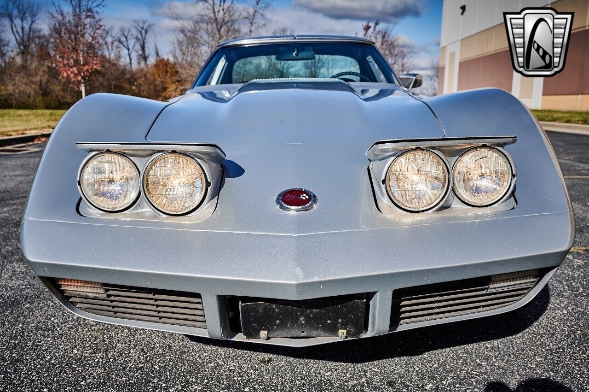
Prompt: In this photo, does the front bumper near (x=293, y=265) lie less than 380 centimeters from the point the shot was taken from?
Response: Yes.

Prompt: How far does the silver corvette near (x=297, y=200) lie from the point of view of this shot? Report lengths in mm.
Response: 1669 millimeters, roughly.

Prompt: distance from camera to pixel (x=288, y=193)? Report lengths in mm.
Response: Roughly 1695 millimeters.

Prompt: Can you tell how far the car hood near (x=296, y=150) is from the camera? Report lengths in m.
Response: It's roughly 1.824 meters from the lens.

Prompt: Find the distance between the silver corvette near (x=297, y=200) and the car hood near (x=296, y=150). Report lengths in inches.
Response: roughly 8.9 inches

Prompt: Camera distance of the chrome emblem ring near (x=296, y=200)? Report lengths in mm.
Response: Close to 1671 millimeters.

